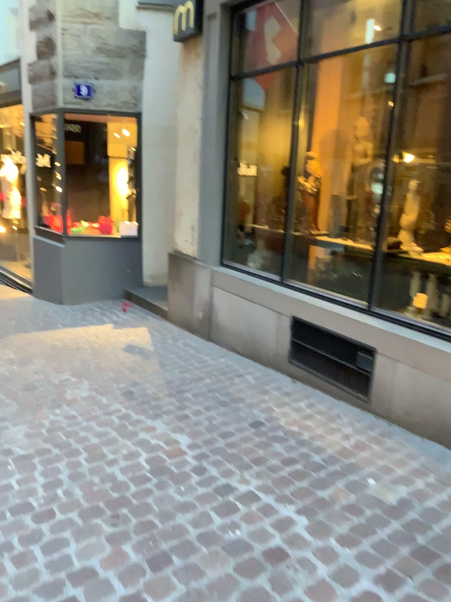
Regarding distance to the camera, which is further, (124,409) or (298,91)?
(298,91)

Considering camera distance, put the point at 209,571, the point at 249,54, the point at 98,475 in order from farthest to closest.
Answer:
the point at 249,54 → the point at 98,475 → the point at 209,571

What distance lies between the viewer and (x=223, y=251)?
432cm

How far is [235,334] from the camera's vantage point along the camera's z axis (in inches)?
160

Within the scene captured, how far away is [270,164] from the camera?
4195 millimetres

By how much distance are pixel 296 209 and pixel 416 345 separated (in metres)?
1.78

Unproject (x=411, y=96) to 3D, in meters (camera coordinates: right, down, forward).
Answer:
(1.58, -1.67, 4.24)

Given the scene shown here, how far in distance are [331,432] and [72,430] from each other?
1405mm

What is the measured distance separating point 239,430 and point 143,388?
900 mm

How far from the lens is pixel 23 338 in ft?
15.1

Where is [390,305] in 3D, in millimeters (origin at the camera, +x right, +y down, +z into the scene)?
(995, 68, 3018)

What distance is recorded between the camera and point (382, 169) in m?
2.94

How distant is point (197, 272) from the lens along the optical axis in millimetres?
4488

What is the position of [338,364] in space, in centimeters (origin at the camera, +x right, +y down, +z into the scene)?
(70, 43, 311)

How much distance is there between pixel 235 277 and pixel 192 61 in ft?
6.48

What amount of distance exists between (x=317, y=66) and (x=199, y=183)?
134cm

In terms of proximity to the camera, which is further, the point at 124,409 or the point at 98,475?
the point at 124,409

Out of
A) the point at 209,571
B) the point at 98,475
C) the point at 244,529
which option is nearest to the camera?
the point at 209,571

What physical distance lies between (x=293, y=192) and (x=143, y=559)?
120 inches

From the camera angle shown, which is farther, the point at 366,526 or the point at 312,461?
the point at 312,461

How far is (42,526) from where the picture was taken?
6.35 feet

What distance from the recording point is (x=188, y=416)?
2.92m

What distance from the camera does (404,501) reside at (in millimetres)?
2066
